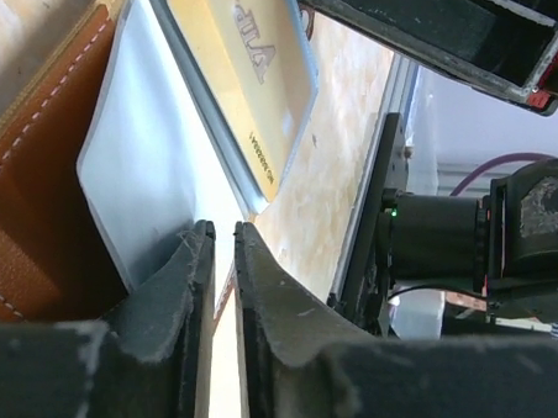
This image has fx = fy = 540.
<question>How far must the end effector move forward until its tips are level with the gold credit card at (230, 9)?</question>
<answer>Around 4.4 centimeters forward.</answer>
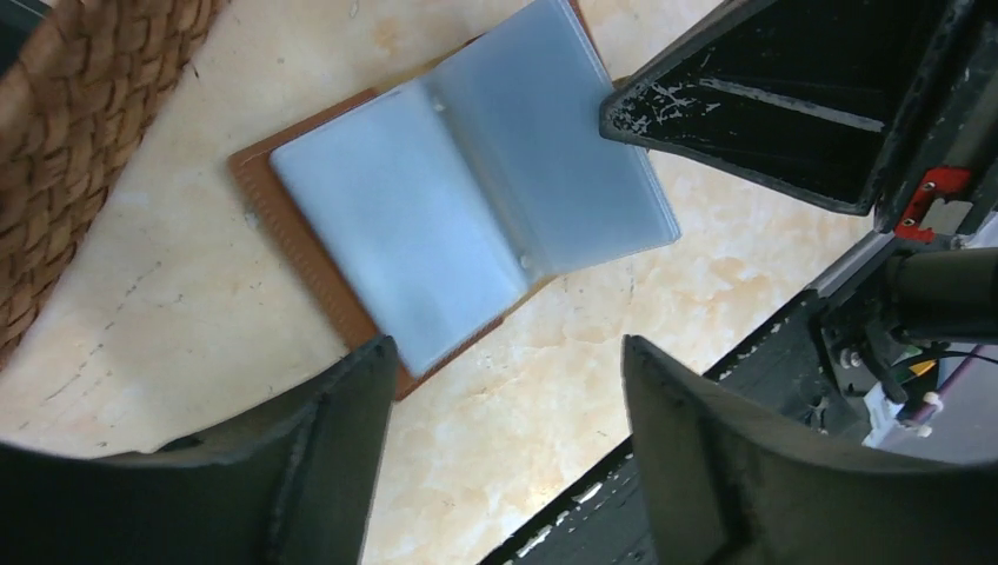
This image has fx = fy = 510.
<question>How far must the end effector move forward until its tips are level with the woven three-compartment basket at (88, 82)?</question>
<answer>Around 2.0 centimeters forward.</answer>
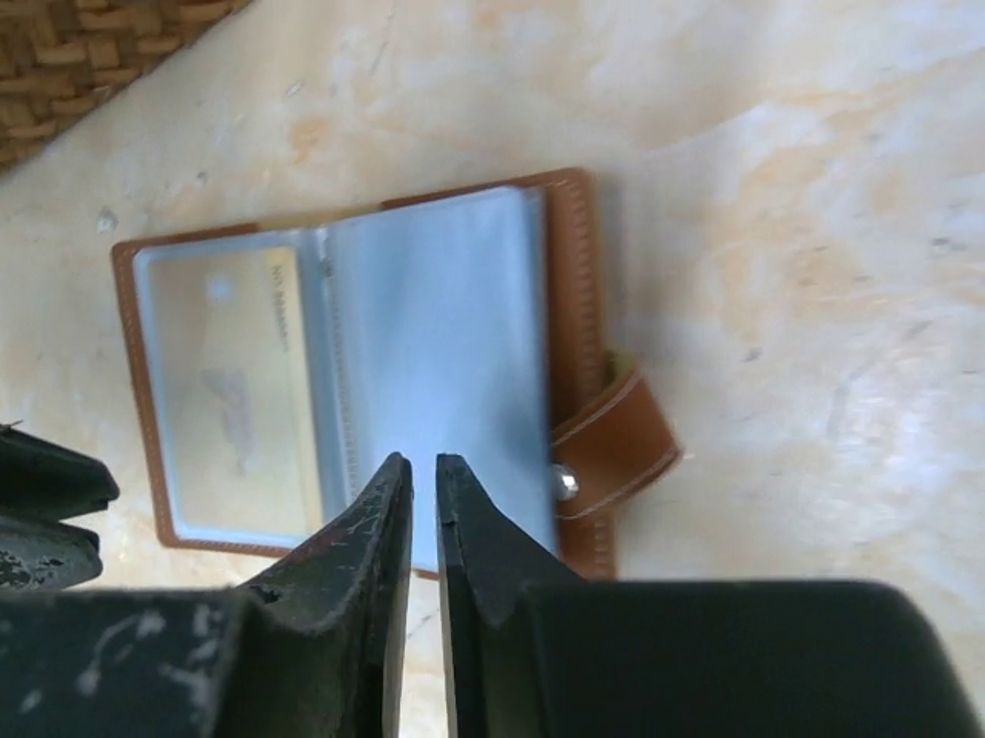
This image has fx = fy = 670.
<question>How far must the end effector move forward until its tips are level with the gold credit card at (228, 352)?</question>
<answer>Around 5.5 centimeters forward.</answer>
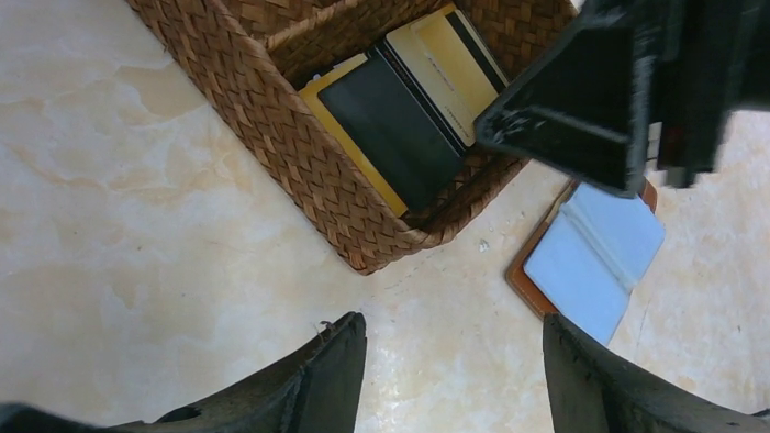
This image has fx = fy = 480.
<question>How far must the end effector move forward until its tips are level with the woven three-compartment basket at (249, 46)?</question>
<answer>Around 9.9 centimeters forward.</answer>
